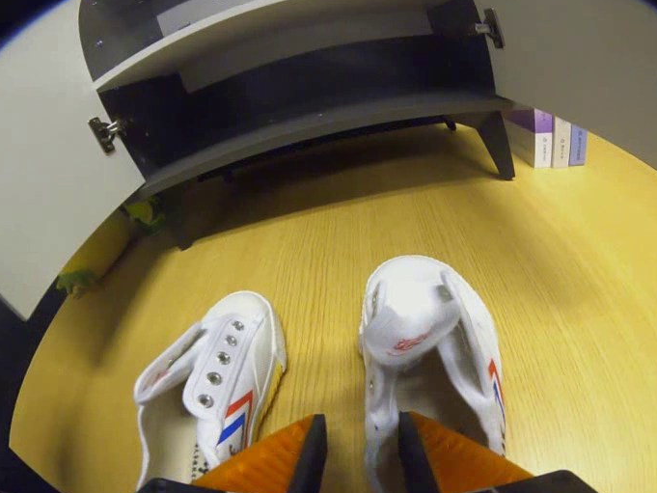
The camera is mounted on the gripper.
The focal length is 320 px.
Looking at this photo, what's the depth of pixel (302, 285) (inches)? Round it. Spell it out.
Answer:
twelve inches
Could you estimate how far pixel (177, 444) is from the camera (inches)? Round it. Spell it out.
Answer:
six inches
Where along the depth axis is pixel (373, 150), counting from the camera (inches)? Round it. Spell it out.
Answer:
twenty-one inches
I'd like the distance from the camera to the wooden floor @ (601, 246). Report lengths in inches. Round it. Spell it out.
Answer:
nine inches
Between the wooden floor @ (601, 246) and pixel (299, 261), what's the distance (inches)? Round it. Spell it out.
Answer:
thirteen inches
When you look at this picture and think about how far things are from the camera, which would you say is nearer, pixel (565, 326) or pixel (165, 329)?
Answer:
pixel (565, 326)
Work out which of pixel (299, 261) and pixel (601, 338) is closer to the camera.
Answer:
pixel (601, 338)
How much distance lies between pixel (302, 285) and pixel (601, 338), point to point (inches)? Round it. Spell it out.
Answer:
eleven inches
